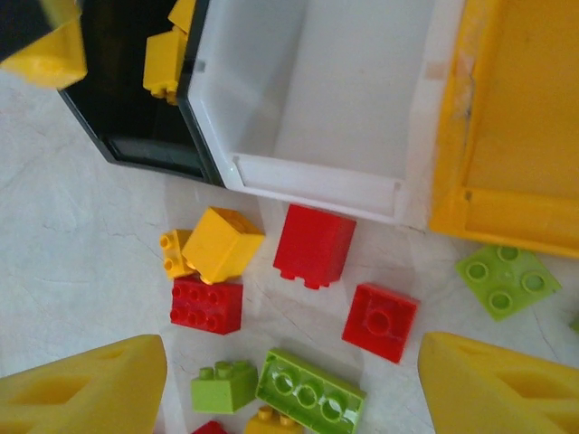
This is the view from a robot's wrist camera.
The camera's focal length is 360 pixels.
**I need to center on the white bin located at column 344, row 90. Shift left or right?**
right

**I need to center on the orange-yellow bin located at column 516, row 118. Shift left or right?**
right

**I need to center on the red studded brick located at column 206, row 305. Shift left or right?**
left

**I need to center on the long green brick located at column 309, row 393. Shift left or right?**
right

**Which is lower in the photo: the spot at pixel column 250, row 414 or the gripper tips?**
the spot at pixel column 250, row 414

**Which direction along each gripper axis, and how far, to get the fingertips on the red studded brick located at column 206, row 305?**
left 2.2 inches, then down 3.4 inches, then forward 4.8 inches

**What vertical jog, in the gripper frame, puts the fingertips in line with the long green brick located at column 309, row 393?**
down 4.6 inches

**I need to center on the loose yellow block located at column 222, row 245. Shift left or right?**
left

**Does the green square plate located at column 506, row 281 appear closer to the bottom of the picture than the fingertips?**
no

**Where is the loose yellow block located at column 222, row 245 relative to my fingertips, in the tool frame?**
left 1.6 inches, then down 1.6 inches, then forward 4.9 inches

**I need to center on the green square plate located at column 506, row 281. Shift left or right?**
right

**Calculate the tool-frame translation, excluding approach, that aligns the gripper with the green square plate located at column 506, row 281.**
right 3.9 inches, then down 1.0 inches

